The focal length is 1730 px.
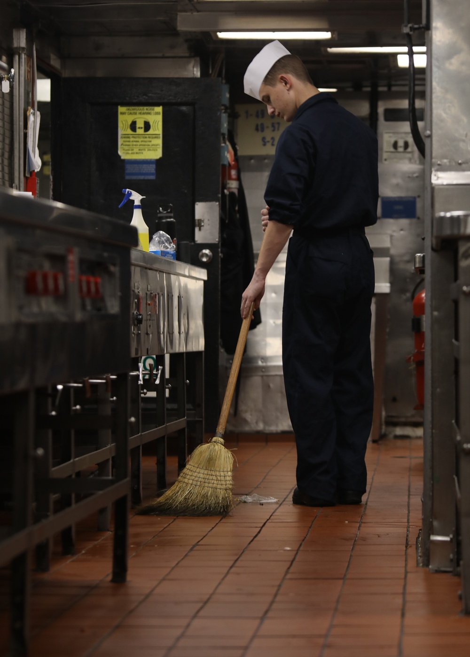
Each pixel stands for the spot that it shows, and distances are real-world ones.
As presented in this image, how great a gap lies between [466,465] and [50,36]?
6.64 meters

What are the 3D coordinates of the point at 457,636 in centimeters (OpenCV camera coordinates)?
(46, 64, 362)

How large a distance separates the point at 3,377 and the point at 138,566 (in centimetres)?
198

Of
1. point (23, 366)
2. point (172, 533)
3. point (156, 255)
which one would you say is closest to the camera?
point (23, 366)

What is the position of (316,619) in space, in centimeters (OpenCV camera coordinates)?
(18, 65, 384)

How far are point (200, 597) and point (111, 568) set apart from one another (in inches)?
24.9

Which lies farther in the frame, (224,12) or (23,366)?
(224,12)

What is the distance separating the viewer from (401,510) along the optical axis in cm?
654

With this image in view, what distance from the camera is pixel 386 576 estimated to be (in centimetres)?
457

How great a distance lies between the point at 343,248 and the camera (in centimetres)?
664

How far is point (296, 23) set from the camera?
915 centimetres

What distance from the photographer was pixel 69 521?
3730mm

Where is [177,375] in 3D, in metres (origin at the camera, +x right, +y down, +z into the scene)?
(-0.26, 0.21, 7.75)

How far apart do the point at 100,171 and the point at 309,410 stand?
13.4 ft

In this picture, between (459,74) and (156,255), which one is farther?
(156,255)

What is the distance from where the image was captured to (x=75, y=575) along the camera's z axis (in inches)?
182

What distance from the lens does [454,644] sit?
352 centimetres

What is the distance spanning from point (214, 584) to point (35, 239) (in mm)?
1527

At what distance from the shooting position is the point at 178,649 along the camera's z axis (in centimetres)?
347

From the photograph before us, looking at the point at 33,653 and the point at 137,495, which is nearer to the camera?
the point at 33,653

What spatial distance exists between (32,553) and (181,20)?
4870mm

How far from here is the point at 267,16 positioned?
9.18 metres

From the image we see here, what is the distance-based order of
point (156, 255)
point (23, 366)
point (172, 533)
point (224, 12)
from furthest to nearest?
point (224, 12), point (156, 255), point (172, 533), point (23, 366)
